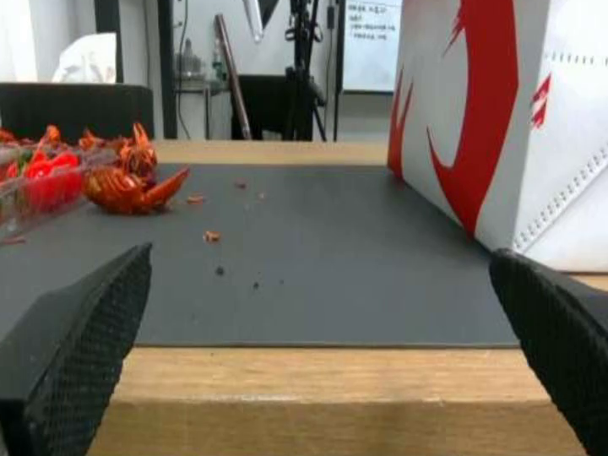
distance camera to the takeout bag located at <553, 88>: 23.9 cm
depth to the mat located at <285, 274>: 24.7 cm
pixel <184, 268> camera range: 25.0 cm
